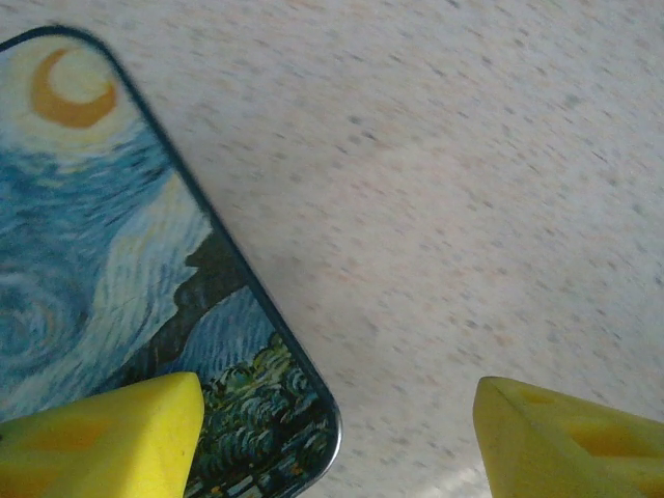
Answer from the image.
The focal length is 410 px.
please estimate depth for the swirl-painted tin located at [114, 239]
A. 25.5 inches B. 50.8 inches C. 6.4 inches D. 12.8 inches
C
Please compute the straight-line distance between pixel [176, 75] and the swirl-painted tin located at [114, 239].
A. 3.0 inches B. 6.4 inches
A
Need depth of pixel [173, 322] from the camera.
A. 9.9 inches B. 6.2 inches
B
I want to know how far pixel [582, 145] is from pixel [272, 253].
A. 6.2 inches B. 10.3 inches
A
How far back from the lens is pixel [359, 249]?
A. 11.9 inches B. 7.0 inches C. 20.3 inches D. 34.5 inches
B
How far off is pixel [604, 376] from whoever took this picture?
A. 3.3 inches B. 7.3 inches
B
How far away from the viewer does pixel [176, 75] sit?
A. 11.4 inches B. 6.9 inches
B
